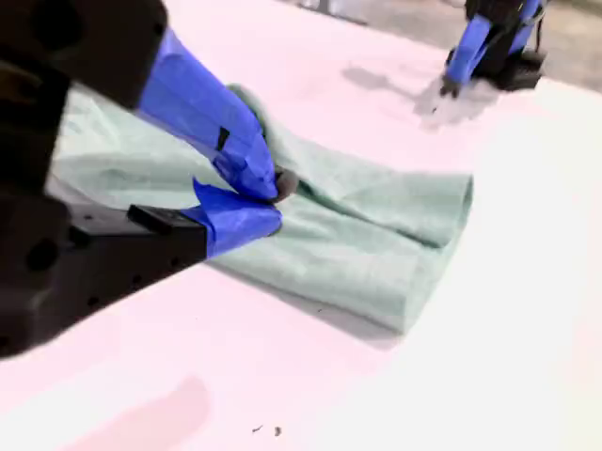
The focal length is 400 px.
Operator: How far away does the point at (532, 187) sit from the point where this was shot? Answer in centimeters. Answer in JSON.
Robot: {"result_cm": 34.1}
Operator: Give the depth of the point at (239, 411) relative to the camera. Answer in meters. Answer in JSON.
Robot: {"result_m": 0.147}
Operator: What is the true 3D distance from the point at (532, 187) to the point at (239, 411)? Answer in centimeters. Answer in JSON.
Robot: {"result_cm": 30.0}
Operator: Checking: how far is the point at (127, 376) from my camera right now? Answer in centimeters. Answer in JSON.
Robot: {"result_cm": 15.1}
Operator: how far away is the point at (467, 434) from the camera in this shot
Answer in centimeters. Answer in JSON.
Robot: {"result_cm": 15.6}
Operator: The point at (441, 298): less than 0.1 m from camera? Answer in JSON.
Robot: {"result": false}
